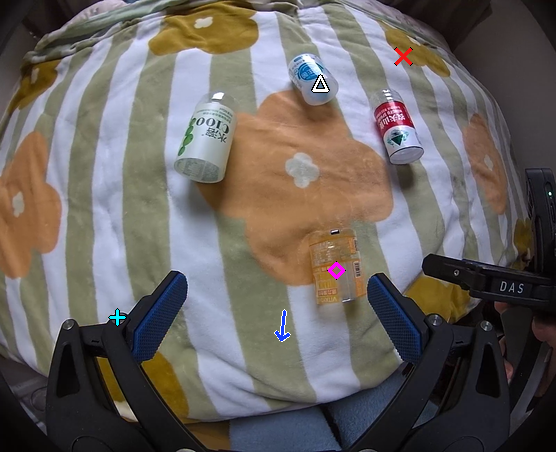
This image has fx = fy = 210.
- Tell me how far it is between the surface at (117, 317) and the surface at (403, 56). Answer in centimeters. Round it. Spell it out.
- sixty-three centimetres
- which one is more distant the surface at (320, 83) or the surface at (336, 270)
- the surface at (320, 83)
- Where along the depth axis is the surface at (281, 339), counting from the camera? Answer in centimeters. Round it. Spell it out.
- twenty-three centimetres
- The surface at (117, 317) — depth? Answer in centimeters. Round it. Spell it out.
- six centimetres
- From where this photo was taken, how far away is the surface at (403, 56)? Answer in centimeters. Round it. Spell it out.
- thirty-five centimetres
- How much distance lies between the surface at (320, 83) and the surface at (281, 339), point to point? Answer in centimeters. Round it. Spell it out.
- thirty-five centimetres
